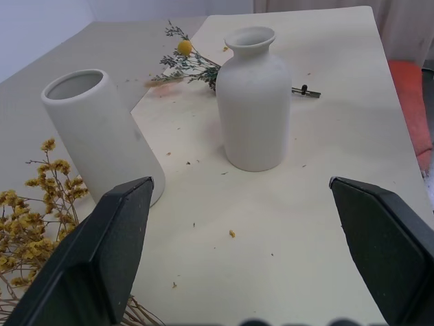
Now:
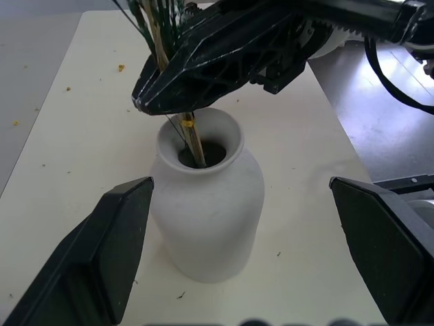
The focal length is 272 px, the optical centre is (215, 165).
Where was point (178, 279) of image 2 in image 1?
[225, 166]
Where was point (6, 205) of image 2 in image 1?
[133, 113]
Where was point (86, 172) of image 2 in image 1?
[184, 103]
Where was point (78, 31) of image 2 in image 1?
[202, 26]
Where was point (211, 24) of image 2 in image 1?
moved
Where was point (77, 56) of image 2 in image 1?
[198, 41]
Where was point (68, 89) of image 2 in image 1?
hidden
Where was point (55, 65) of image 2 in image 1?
hidden
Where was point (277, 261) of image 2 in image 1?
[300, 169]
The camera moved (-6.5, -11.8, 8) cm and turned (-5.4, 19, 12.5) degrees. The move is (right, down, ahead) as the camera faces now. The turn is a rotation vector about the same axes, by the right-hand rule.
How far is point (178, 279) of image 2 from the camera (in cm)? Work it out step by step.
Match in image 1: (225, 166)
Lens distortion: small
Without the rotation = (225, 166) rotated by (5.4, -19, -12.5) degrees = (130, 148)
Disparity in y = 148 - 279 = -131 px
Pixels from centre = 148 - 165 = -17 px
Depth = (focal length * move down - pixels from centre * move ahead) / disparity = (272 * (-11.8) - (-17) * 8) / (-131) = (-3209.6 - (-136)) / (-131) = -3073.6 / (-131) = 23.5 cm
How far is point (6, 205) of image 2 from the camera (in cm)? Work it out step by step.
Match in image 1: (133, 113)
Lens distortion: small
Without the rotation = (133, 113) rotated by (5.4, -19, -12.5) degrees = (1, 108)
Disparity in y = 108 - 205 = -97 px
Pixels from centre = 108 - 165 = -57 px
Depth = (focal length * move down - pixels from centre * move ahead) / disparity = (272 * (-11.8) - (-57) * 8) / (-97) = (-3209.6 - (-456)) / (-97) = -2753.6 / (-97) = 28.4 cm
